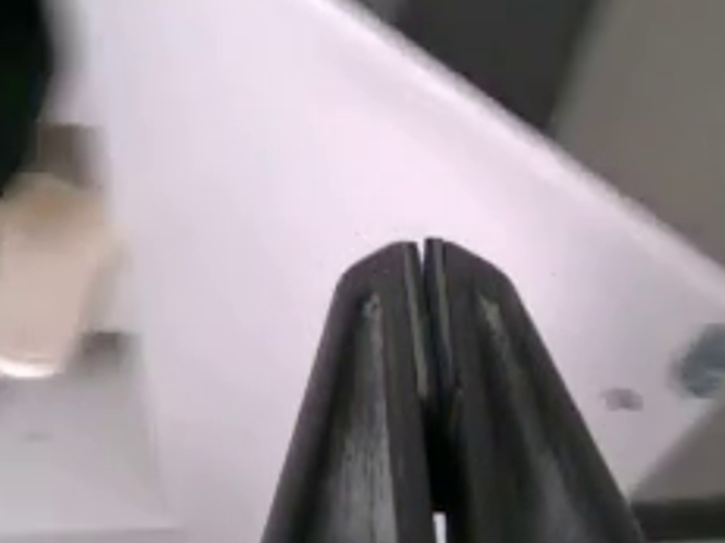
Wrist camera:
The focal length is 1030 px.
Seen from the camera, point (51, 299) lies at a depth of 76.4 cm.
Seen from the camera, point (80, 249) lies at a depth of 76.6 cm.
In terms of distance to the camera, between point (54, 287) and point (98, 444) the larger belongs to point (98, 444).
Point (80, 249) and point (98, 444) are 27.6 cm apart.
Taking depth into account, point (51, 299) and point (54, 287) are 1.0 cm apart.
